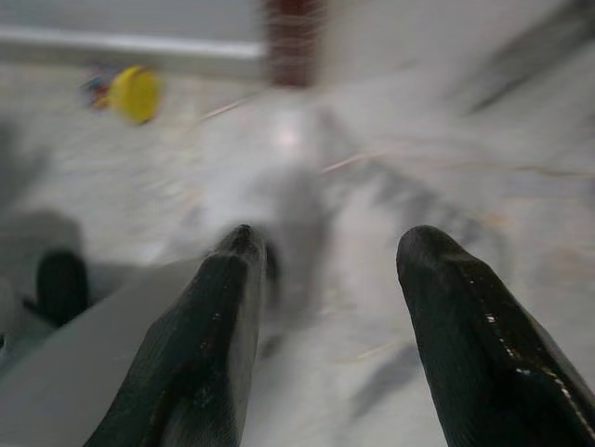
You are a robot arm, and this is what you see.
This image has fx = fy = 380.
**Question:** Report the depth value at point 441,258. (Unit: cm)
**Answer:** 7.9 centimetres

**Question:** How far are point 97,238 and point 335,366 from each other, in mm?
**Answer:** 462 millimetres

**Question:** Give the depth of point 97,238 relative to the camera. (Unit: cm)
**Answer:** 64.9 centimetres

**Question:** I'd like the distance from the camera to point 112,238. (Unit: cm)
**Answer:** 64.7 centimetres

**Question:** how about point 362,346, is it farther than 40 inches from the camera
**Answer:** no

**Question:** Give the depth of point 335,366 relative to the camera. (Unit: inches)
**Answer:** 25.5 inches

